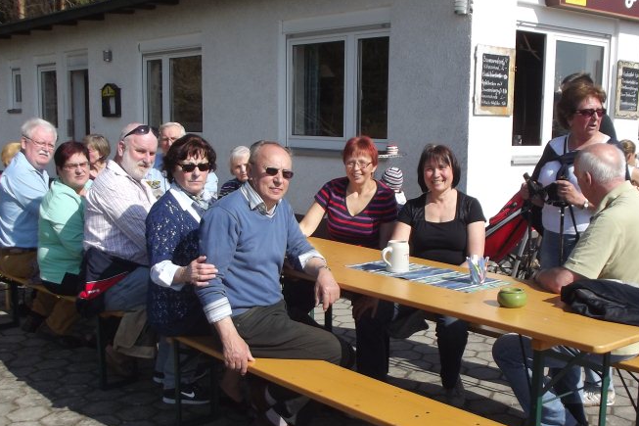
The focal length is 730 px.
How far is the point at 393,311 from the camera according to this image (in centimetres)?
405

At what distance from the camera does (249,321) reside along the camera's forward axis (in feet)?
11.1

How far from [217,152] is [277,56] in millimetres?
1721

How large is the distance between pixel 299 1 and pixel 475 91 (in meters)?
2.63

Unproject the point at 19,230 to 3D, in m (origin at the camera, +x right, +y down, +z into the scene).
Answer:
(-2.19, 0.13, 5.32)

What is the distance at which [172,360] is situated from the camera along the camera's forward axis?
404 centimetres

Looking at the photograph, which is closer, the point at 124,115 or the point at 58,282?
the point at 58,282

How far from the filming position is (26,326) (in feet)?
18.0

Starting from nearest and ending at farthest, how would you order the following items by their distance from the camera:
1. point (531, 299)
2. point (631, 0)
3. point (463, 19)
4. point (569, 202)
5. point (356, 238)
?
1. point (531, 299)
2. point (569, 202)
3. point (356, 238)
4. point (463, 19)
5. point (631, 0)

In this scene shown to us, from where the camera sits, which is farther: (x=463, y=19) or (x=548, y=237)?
(x=463, y=19)

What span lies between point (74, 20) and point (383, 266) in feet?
33.0

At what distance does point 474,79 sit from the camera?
7.06 m

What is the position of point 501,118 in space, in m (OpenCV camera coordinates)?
(1.83, -0.96, 7.40)

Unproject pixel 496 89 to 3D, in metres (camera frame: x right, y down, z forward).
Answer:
(1.76, -1.22, 7.28)

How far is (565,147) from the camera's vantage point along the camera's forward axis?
4.36 metres

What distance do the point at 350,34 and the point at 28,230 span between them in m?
4.36

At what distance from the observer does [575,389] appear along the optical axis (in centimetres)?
333

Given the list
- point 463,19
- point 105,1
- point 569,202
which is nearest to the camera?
point 569,202

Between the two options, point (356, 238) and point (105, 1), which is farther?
point (105, 1)

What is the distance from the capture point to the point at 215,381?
3863 mm

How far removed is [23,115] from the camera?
15118mm

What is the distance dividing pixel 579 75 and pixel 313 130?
480 cm

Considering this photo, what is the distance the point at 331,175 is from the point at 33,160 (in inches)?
150
